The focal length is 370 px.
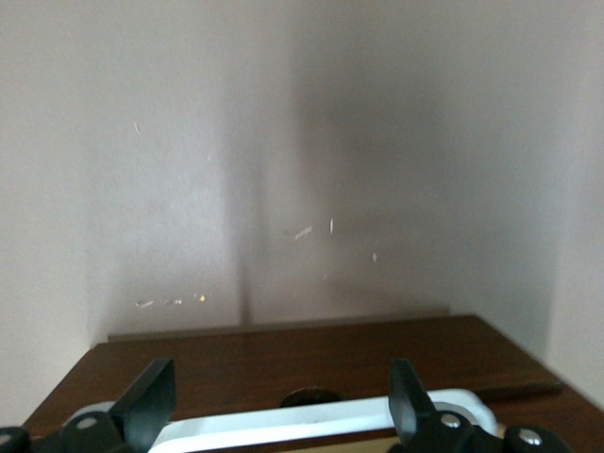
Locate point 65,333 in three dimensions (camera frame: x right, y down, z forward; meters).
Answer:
(-0.196, 0.084, 0.297)

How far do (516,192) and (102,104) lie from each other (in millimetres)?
344

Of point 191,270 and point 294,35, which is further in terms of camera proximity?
point 191,270

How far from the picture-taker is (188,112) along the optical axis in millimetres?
272

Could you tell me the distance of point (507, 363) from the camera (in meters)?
0.249

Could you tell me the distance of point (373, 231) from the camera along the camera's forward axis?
310 mm

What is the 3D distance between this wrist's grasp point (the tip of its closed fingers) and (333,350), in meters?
0.118

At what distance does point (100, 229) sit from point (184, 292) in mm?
81

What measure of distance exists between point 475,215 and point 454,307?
0.086 m

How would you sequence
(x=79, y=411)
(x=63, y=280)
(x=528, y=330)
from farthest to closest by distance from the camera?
(x=528, y=330) → (x=63, y=280) → (x=79, y=411)

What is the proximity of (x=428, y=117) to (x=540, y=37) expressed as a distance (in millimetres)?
111

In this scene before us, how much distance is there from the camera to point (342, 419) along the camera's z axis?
16.7cm

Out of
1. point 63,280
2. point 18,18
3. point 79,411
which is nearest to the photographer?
point 79,411

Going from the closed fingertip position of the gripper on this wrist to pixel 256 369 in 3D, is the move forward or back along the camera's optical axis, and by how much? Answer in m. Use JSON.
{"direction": "forward", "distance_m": 0.089}

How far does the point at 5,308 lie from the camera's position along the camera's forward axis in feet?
0.950

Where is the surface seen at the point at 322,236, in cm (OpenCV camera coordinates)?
(1.4, 0.5, 30.6)

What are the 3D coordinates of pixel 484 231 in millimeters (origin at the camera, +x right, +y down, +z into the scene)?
(160, 1, 324)

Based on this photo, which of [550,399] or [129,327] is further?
[129,327]

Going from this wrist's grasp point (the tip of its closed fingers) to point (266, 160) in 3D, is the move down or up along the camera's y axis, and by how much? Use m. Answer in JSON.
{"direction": "up", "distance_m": 0.117}

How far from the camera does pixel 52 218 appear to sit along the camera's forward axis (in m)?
0.276

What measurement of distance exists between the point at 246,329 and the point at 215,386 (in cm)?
8.0

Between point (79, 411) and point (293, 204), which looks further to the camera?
point (293, 204)

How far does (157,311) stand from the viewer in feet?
0.986

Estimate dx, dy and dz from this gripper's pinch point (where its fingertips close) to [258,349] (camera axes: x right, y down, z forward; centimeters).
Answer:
(-2.5, 2.9, 11.4)

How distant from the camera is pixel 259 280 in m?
0.307

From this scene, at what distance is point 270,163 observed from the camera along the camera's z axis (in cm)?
28.8

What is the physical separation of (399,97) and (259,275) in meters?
0.183
